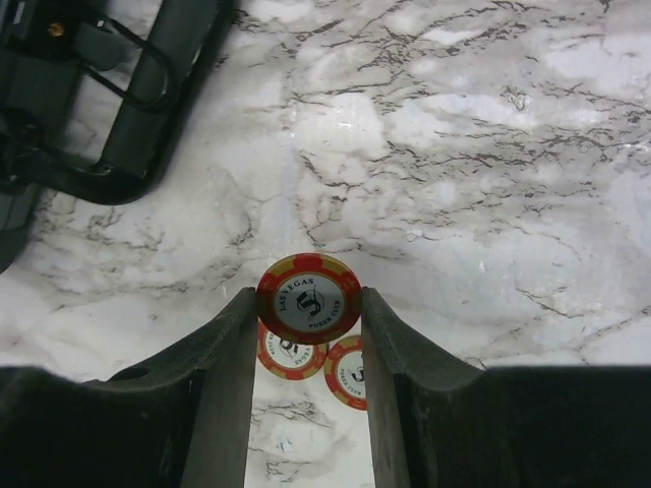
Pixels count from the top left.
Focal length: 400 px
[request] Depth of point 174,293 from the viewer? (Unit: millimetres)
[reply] Around 220 millimetres.
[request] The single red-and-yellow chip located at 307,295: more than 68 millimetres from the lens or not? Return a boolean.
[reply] True
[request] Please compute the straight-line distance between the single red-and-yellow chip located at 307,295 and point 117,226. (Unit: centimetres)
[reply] Around 13.6 centimetres.
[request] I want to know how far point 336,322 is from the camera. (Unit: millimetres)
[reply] Around 151 millimetres.
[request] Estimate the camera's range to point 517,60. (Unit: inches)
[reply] Around 6.1 inches.
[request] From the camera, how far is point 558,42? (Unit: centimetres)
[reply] Around 15.1 centimetres.
